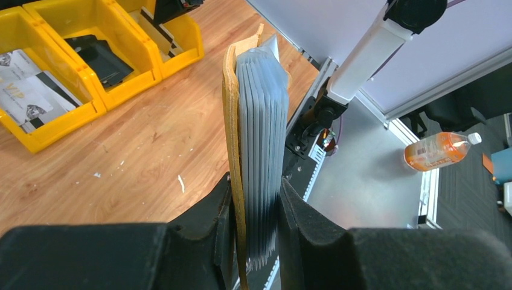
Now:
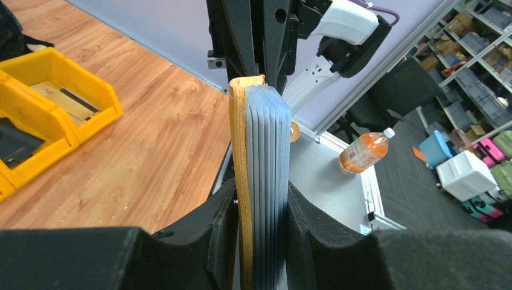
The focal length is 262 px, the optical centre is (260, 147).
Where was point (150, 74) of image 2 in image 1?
[233, 19]
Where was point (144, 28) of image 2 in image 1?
out of view
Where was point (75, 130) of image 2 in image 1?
[161, 65]
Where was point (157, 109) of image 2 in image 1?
hidden
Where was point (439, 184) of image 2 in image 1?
[501, 202]
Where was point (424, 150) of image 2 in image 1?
[496, 161]
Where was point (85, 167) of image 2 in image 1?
[163, 102]
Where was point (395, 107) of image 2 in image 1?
[481, 107]
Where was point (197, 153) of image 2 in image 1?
hidden
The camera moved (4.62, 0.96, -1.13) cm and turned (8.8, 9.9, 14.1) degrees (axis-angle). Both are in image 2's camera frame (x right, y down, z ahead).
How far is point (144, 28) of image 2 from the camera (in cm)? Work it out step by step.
Match in image 1: out of view, so can't triangulate
Estimated depth ≈ 83.4 cm
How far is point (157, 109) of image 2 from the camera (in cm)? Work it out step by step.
Match in image 1: hidden, so can't triangulate
Estimated depth ≈ 66.7 cm
